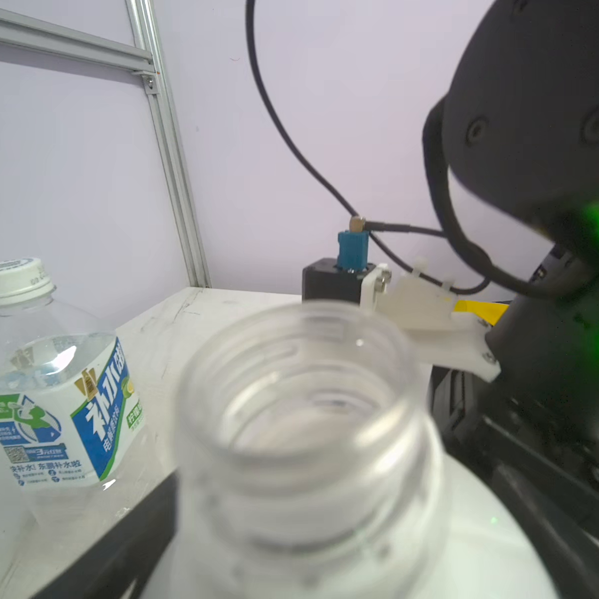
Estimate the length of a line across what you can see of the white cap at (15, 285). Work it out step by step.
Real span ≈ 2.4 cm
Edges: (8, 261), (20, 302)
Apparent span = √((20 − 8)² + (302 − 261)²) = 43 px
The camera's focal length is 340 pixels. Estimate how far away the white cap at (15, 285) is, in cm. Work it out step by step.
Depth = focal length × real span / apparent span = 340 × 2.4 / 43 = 19.0 cm
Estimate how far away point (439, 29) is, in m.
0.501
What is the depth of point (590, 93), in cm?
6.6
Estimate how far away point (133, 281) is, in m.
0.613
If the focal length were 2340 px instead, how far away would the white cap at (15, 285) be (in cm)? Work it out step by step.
Depth = focal length × real span / apparent span = 2340 × 2.4 / 43 = 130.6 cm
